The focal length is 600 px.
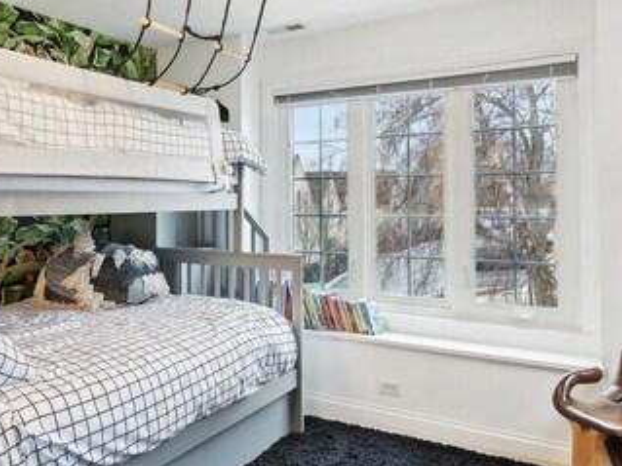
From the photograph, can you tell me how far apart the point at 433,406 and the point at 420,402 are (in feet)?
0.24

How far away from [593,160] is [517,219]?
0.46 m

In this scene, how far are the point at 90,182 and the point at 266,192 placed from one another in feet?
5.68

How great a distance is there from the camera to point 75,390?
1774 mm

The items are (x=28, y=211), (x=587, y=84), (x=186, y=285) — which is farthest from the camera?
(x=186, y=285)

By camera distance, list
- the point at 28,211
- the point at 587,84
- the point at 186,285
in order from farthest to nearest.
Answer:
the point at 186,285 > the point at 587,84 > the point at 28,211

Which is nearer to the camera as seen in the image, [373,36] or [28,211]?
[28,211]

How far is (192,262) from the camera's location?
3.46 metres

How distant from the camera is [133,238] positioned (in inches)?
143

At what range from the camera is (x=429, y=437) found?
3138 mm

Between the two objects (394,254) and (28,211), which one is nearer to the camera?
(28,211)

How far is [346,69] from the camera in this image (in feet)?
11.7

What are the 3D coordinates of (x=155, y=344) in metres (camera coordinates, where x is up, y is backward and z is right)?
(-0.43, -2.26, -0.61)

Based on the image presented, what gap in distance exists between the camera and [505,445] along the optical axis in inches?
117

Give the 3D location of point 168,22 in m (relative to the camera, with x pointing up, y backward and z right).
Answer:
(1.22, -3.36, -0.83)

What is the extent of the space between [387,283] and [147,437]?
6.33 ft

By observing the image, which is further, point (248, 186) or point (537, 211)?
point (248, 186)

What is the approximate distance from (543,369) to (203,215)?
6.74ft

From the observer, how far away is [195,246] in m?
3.73

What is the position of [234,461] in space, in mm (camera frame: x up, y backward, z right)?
(-1008, -2664, -347)

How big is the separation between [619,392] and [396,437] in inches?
42.5

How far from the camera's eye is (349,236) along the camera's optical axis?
3662mm

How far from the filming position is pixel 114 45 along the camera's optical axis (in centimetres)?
369
